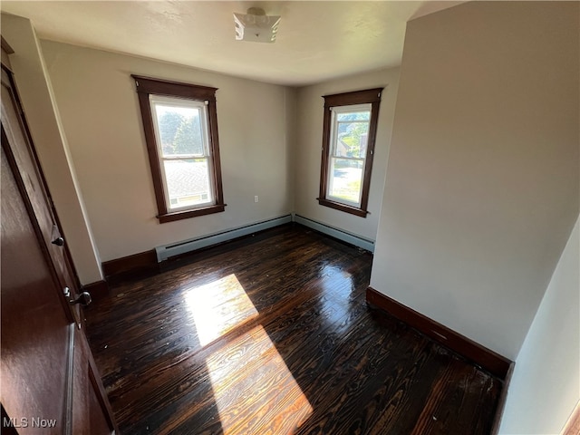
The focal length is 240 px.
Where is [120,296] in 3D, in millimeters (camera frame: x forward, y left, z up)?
(2307, 1654, -776)

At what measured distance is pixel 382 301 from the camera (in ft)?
6.93

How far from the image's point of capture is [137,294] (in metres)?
2.33

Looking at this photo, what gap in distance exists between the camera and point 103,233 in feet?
8.18

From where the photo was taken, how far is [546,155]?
121cm

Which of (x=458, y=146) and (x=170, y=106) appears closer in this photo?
(x=458, y=146)

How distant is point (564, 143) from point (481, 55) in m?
0.62

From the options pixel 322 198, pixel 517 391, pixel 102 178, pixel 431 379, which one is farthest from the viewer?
pixel 322 198

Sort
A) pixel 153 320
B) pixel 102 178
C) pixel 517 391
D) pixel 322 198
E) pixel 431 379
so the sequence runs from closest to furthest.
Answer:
1. pixel 517 391
2. pixel 431 379
3. pixel 153 320
4. pixel 102 178
5. pixel 322 198

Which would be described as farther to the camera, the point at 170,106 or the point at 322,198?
the point at 322,198

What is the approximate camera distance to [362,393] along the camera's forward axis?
1.46 m

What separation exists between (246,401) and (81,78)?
9.51 ft

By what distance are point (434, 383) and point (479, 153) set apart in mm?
1478

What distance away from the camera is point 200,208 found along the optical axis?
122 inches

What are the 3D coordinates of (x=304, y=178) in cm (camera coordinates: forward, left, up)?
(394, -24, 64)

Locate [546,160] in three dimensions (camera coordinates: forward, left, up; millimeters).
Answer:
(1211, -1320, 291)

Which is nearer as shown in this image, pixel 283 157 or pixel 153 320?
pixel 153 320

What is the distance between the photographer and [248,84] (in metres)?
3.14

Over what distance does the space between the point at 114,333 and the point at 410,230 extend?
8.12 feet

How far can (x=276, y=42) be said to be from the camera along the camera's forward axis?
6.14 feet

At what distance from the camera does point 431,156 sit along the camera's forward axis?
160cm

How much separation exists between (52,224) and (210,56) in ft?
6.24

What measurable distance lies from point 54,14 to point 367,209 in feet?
10.6
